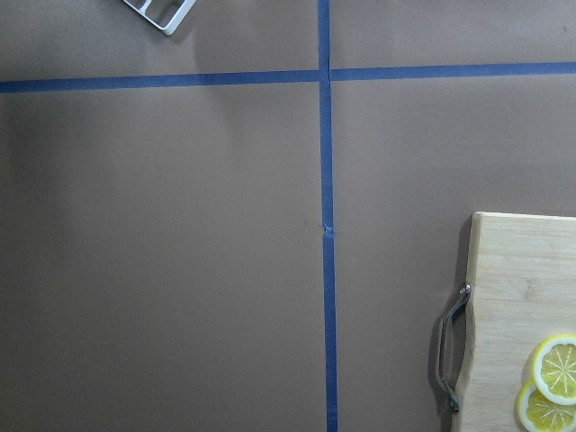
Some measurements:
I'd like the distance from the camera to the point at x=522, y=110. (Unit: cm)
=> 35.8 centimeters.
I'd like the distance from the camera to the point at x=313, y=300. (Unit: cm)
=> 37.7 centimeters.
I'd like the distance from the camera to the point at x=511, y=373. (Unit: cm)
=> 35.6 centimeters.
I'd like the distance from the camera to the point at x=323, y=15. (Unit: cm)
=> 35.8 centimeters.
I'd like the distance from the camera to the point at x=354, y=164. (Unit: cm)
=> 36.7 centimeters.
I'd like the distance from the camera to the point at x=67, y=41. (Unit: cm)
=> 36.8 centimeters.
